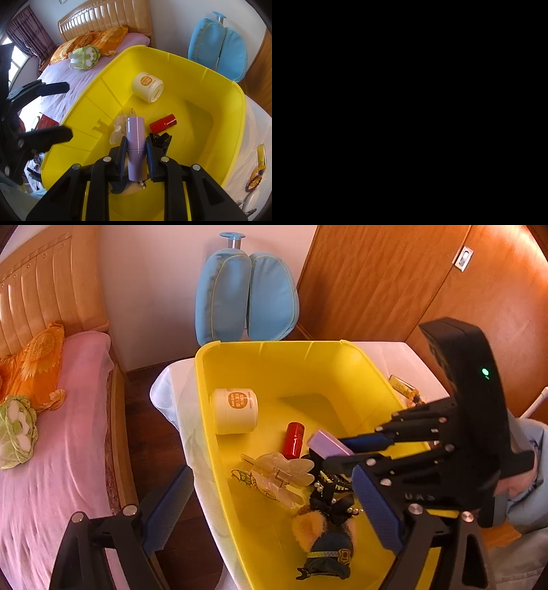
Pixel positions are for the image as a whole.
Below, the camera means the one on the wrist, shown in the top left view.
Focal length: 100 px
Looking at this photo, would you say the yellow bin at [186, 61] is nearer to the camera than the black clip at [161, 141]? Reply YES or NO.
=> YES
In the actual world, the cream jar at [148, 86] is how far from the red bottle at [163, 126] in mm?
=> 83 millimeters
distance camera the lilac tube at [135, 129]
I need it in mm.
=> 115 millimeters
